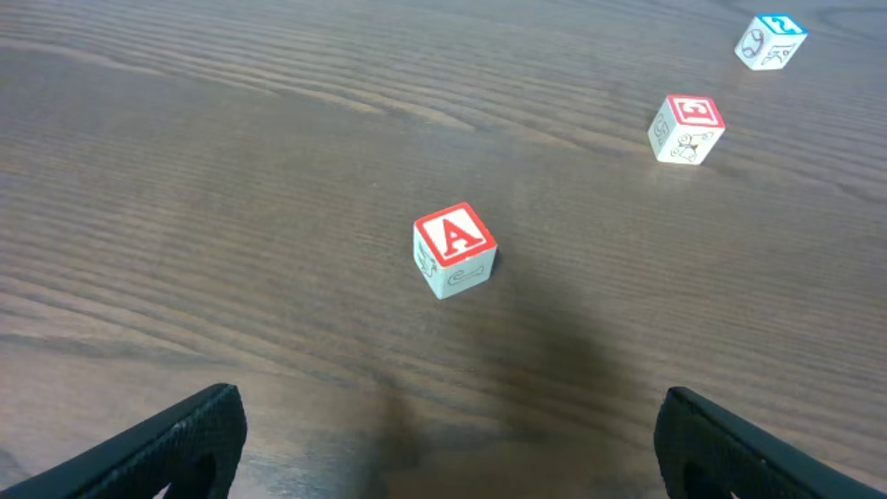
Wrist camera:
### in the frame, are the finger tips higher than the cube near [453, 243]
No.

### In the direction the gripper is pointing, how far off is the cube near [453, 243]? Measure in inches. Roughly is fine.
Moving straight along its axis, the tool tip reaches the level of the cube near [453, 243] after 5 in.

